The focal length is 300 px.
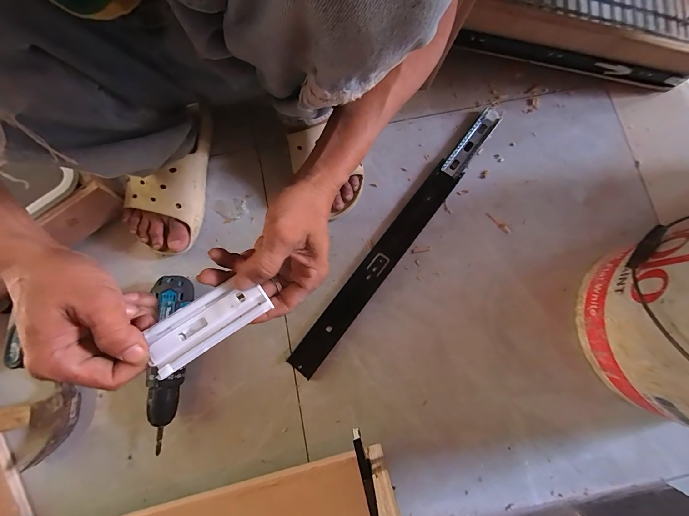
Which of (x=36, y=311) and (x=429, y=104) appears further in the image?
(x=429, y=104)

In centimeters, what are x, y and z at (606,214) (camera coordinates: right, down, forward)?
(41.6, -6.9, 48.2)

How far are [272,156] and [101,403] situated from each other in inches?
17.87

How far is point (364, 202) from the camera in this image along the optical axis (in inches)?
19.25

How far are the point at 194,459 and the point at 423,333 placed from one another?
369 mm

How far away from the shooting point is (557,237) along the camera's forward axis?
475mm

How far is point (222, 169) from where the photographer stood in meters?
0.503

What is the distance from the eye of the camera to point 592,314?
41.4cm

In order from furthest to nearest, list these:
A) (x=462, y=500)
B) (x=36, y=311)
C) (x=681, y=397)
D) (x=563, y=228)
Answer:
(x=563, y=228) > (x=462, y=500) > (x=681, y=397) > (x=36, y=311)

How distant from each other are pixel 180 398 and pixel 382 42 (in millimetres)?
490

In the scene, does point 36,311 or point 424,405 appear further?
point 424,405

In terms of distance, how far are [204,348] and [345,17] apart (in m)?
0.238

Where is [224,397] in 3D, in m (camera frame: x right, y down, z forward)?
(-0.173, 0.201, 0.439)

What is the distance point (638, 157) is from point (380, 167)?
0.431m

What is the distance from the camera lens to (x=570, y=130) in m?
0.526

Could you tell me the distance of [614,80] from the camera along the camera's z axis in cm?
50.6

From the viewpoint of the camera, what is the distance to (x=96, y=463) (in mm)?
427

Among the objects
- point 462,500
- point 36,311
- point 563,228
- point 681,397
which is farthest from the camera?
point 563,228

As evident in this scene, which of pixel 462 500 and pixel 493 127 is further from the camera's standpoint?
pixel 493 127

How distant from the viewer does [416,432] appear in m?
0.427

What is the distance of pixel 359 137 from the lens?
28.4cm

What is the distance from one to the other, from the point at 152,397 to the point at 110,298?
0.252 metres

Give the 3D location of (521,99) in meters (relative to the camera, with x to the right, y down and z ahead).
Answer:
(0.312, -0.281, 0.536)
